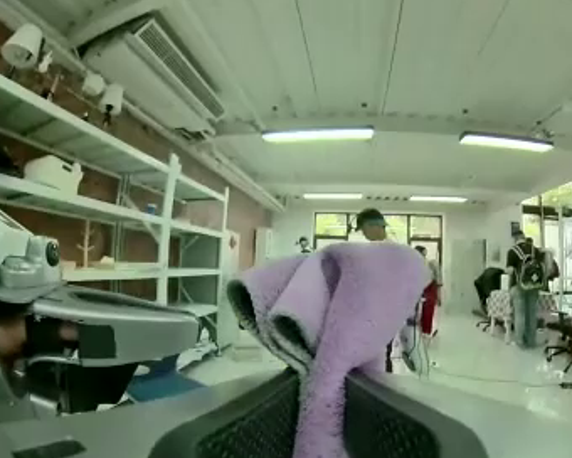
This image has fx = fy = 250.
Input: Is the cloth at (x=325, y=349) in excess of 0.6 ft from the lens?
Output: No.
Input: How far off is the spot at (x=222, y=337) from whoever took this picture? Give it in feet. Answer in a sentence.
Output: It's roughly 10.3 ft from the lens.
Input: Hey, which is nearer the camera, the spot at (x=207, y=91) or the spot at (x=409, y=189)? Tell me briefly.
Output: The spot at (x=207, y=91), by the look of it.
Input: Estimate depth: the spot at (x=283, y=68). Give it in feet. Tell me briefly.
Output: About 7.6 ft from the camera.
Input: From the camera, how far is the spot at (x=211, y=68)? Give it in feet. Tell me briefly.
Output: 7.5 ft, roughly.
